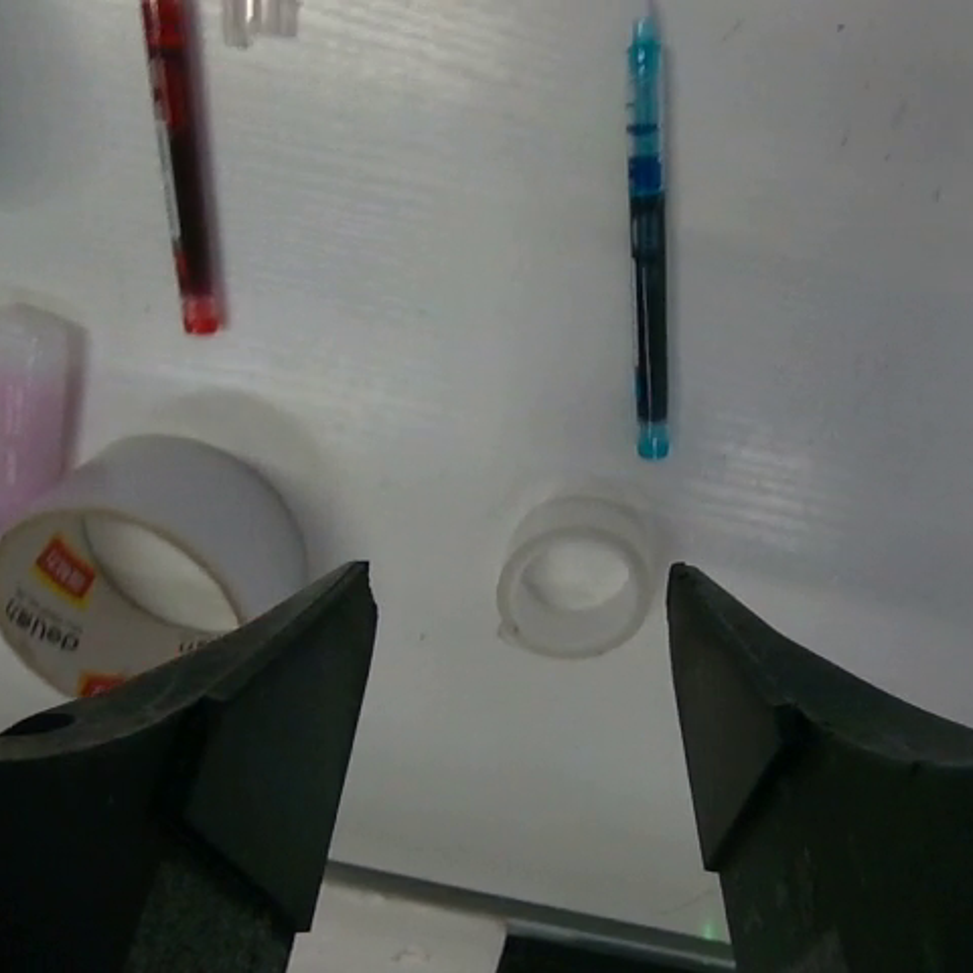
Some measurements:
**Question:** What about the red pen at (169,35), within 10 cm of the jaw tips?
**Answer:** no

